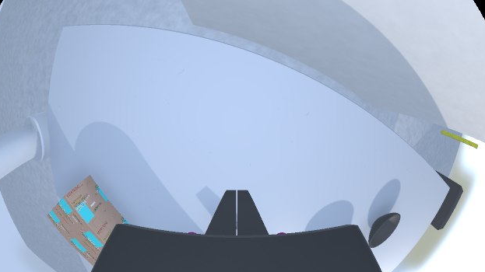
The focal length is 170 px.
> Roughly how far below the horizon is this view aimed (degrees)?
74°
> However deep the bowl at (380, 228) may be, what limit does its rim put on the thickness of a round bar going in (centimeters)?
9.4 cm
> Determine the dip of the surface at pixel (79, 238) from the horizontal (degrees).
0°
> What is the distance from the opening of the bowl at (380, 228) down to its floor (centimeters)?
3.2 cm
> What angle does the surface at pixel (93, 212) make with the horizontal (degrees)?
90°
